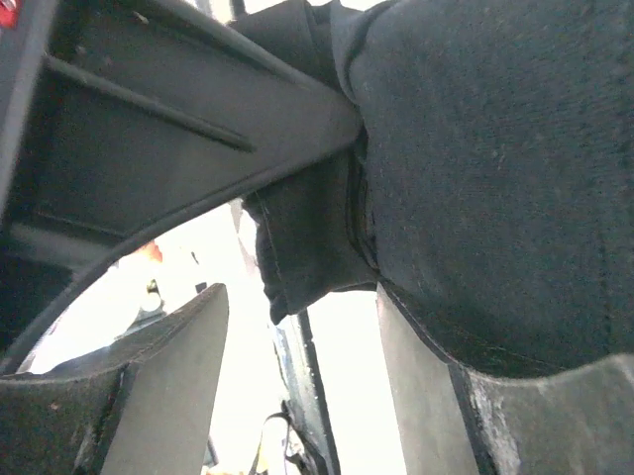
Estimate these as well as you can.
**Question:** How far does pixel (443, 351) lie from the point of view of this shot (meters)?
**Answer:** 0.080

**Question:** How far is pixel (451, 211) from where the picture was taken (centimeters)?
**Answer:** 10.5

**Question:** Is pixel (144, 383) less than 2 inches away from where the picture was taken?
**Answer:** Nope.

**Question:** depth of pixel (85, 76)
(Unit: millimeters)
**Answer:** 86

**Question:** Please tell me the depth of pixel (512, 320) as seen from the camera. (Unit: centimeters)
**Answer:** 9.5

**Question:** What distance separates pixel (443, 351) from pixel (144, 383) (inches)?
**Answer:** 2.3

